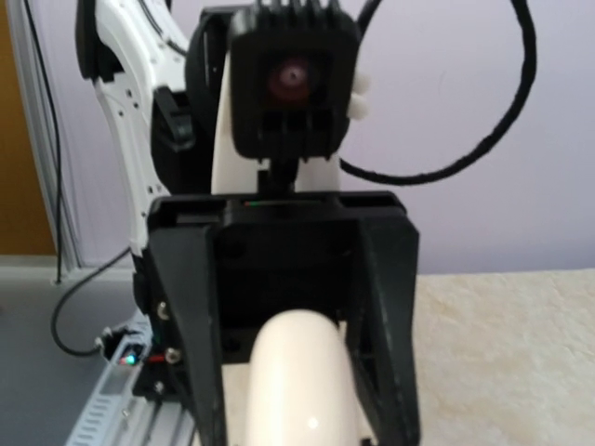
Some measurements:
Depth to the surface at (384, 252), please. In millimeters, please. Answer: Approximately 157 millimetres.
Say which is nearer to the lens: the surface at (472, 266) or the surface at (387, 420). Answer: The surface at (387, 420) is the nearer one.
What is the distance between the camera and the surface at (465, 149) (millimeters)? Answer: Approximately 701 millimetres.
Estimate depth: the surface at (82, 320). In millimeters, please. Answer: About 650 millimetres.
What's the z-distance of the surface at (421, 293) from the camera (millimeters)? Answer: The depth is 685 millimetres.
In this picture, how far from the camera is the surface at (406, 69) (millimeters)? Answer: The depth is 656 millimetres.
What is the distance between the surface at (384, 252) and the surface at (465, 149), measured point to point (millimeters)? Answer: Straight line: 605 millimetres.
